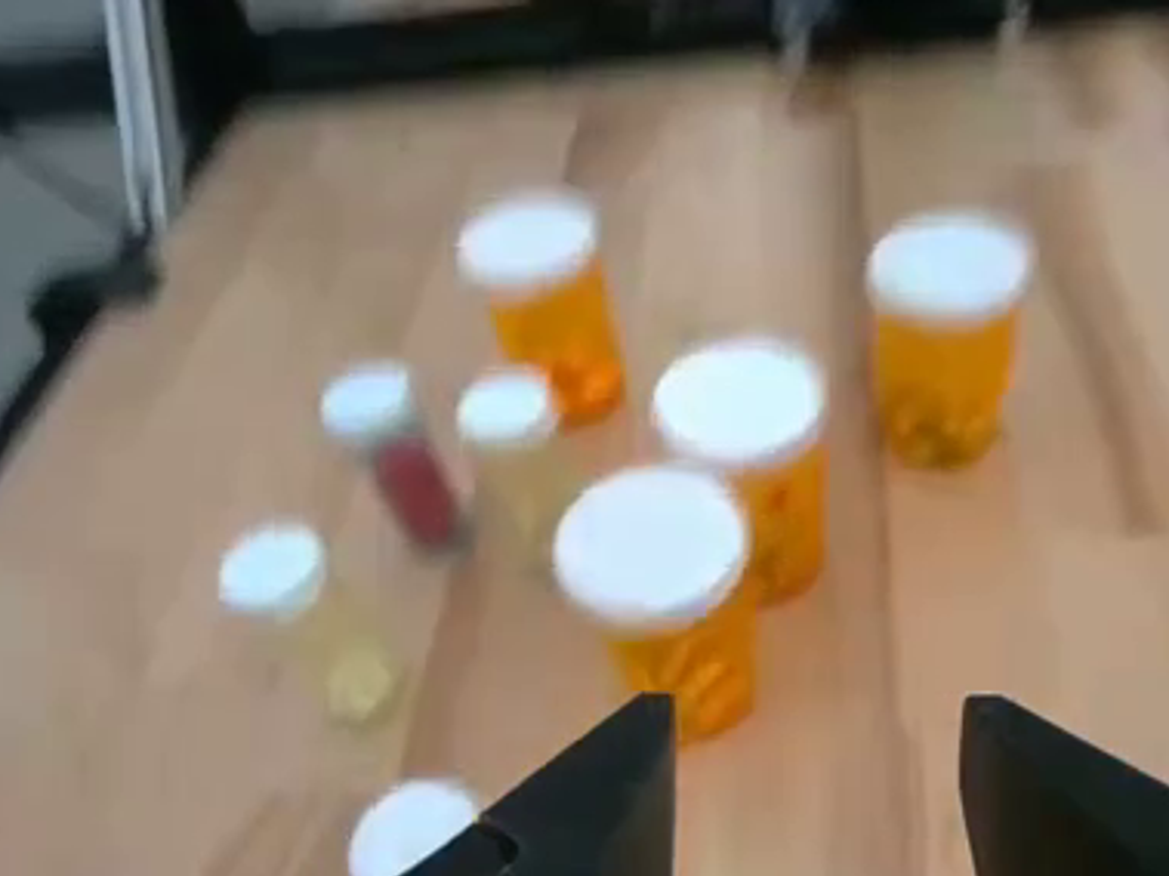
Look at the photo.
- What's the white cap near (652,550)'s width? In centimetres, please.
- 4.5 centimeters
- Using depth, how far is the small medicine bottle near (272,581) from the white cap near (652,550)? In centimetres, please.
- 9.6 centimeters
